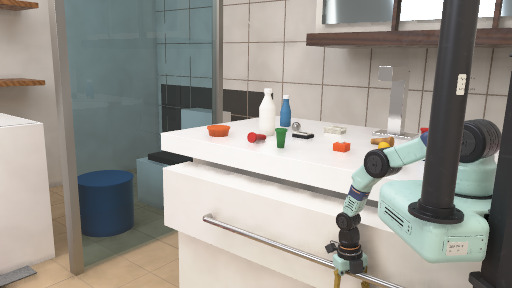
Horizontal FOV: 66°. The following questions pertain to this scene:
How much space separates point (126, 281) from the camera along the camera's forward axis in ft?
7.248

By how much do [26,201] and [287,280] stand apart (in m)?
1.680

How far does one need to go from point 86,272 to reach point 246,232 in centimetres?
142.9

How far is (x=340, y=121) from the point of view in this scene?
3217 millimetres

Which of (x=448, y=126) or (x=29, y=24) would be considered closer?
(x=448, y=126)

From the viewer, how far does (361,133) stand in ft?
6.195

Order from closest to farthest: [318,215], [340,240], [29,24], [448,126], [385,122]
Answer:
[448,126] → [340,240] → [318,215] → [385,122] → [29,24]

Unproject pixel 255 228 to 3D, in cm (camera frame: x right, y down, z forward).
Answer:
(-0.2, 29.8, 138.5)

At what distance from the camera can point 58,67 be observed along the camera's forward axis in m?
2.014

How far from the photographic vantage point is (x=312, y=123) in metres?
2.165

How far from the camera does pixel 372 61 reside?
9.775 ft

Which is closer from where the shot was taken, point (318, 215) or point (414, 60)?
point (318, 215)

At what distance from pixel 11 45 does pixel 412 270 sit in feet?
11.702

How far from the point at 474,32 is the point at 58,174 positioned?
3937mm

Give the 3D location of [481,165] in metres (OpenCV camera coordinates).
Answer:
(0.435, 0.041, 0.757)

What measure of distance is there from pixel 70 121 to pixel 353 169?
156.5 centimetres

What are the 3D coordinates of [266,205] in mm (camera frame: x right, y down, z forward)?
(36, 210, 1338)

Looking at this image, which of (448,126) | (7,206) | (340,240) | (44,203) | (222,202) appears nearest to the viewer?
(448,126)

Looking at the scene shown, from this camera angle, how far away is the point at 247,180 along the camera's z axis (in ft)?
4.945

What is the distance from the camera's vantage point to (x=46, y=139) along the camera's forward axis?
144.20 inches

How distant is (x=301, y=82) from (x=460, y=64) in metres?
2.814

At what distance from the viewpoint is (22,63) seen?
11.184ft

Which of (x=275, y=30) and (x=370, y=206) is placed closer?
(x=370, y=206)
